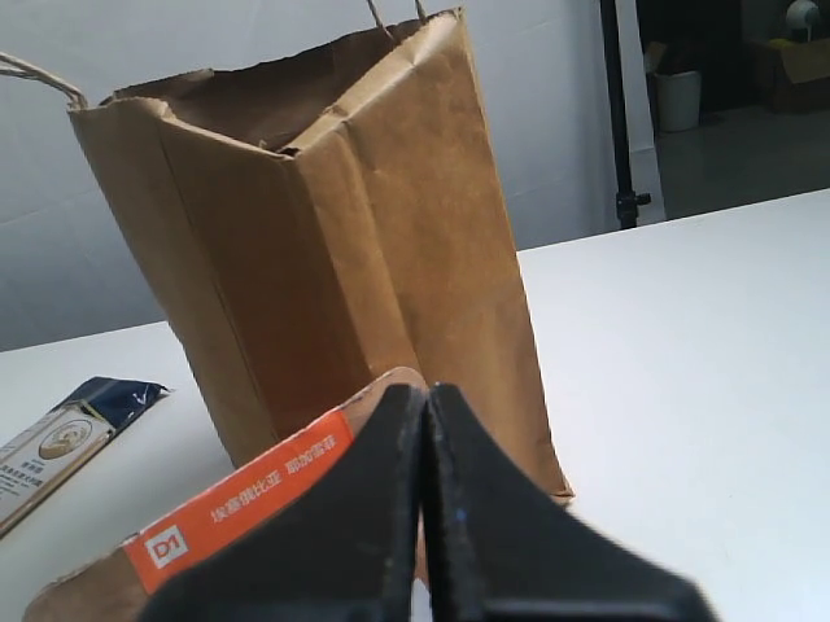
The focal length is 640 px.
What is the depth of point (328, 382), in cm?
25.7
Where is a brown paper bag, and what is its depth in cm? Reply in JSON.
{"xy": [306, 201], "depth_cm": 22.7}
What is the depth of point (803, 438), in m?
0.372
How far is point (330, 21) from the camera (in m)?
0.877
